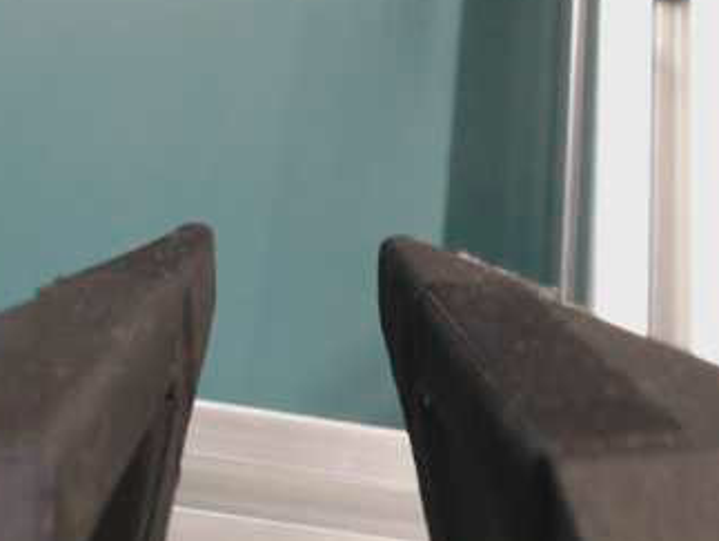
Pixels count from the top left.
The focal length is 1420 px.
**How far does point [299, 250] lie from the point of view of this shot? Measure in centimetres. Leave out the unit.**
28.6

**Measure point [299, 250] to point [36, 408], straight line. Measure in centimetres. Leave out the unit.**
20.1

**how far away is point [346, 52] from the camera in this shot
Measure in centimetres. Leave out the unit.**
30.4

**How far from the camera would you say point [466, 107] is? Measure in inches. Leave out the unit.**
12.0

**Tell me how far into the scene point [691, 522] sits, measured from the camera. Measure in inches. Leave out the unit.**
2.9

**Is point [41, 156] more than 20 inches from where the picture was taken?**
no

